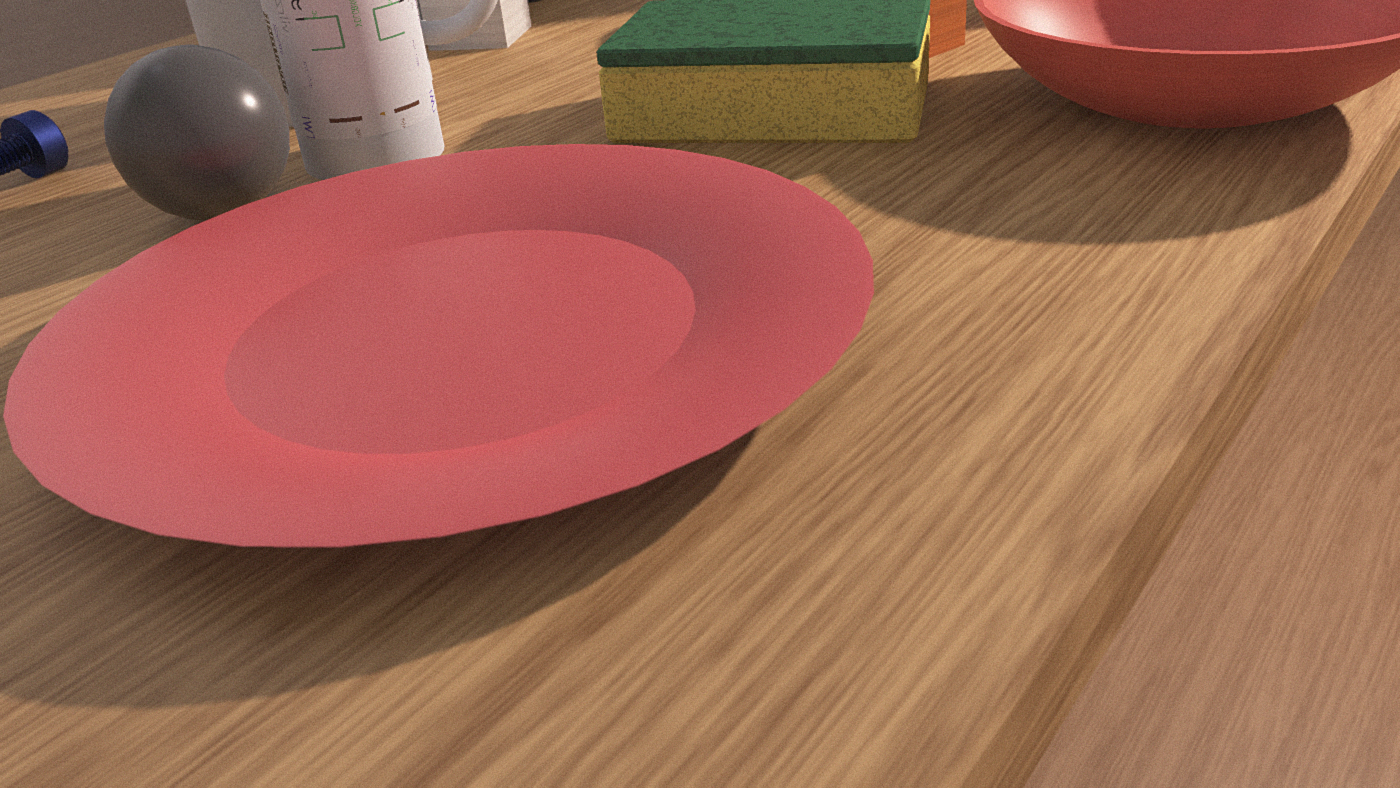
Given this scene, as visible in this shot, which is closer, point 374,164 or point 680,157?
point 680,157

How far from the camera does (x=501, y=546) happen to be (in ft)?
0.725

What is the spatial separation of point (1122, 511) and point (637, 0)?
459mm

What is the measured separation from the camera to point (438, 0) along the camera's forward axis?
0.533m

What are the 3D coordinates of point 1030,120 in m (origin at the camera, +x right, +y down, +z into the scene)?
(0.113, -0.093, 0.399)

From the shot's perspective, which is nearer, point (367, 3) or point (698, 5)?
point (367, 3)

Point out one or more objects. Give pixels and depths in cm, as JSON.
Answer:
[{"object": "plate", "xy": [439, 345], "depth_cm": 28.4}, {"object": "ball", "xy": [196, 131], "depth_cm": 34.6}]

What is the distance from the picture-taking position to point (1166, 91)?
1.142 ft

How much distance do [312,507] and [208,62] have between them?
19.8cm

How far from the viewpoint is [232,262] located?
321mm

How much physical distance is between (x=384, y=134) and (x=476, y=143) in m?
0.039

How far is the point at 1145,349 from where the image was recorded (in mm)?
264

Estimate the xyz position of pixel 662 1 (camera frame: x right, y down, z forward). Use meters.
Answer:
(-0.014, -0.150, 0.449)

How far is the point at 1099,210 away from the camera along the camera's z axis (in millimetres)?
331

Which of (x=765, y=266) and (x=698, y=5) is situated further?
(x=698, y=5)

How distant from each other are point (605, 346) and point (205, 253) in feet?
0.415

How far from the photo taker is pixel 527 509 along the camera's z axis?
206mm

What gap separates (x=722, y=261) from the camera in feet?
0.994
